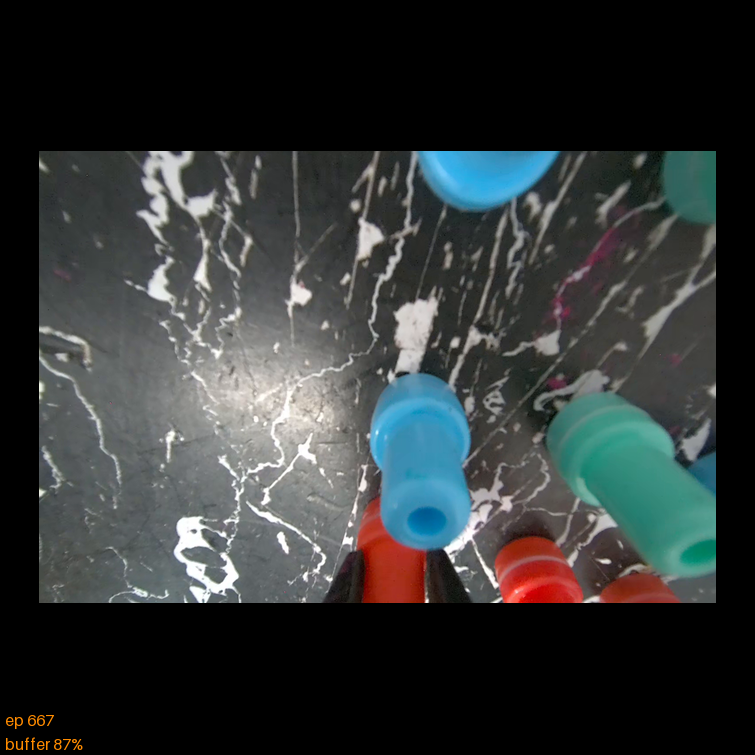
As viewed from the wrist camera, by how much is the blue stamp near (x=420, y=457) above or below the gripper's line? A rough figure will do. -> 5 centimetres up
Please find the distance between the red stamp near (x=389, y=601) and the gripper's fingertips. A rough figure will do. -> around 2 centimetres
